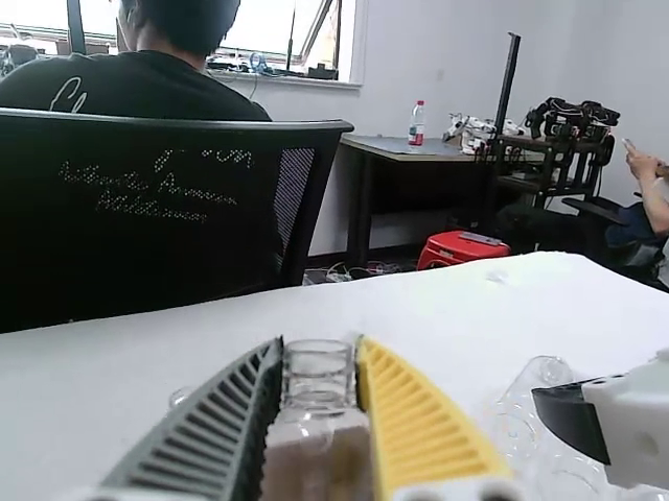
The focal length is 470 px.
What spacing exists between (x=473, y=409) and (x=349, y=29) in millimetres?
2016

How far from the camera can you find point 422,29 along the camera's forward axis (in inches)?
84.48

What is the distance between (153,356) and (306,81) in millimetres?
1838

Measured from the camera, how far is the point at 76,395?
345mm

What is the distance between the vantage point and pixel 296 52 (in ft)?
6.608

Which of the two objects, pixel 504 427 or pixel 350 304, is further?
pixel 350 304

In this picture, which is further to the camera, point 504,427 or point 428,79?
point 428,79

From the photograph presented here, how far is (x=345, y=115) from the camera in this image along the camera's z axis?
6.998ft

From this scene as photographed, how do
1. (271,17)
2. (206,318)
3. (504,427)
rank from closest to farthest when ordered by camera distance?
1. (504,427)
2. (206,318)
3. (271,17)

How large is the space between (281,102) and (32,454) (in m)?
1.891

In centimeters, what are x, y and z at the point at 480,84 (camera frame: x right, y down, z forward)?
(70.9, -82.7, 233.6)

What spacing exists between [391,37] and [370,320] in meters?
1.964

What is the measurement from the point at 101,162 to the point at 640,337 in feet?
1.763

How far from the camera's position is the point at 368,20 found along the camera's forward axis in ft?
6.682

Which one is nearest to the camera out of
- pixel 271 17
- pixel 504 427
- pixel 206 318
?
pixel 504 427

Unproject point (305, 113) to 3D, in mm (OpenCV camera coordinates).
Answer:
(-136, -607, 2071)

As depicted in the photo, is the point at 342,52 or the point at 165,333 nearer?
the point at 165,333

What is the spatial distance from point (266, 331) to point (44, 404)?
17.1 cm

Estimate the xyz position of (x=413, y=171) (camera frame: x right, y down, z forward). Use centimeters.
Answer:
(33.5, -34.9, 205.7)

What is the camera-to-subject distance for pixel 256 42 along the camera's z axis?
1.944m

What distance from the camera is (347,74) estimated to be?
2.077 m

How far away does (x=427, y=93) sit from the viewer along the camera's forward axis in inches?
88.46

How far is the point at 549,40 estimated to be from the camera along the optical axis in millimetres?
2388
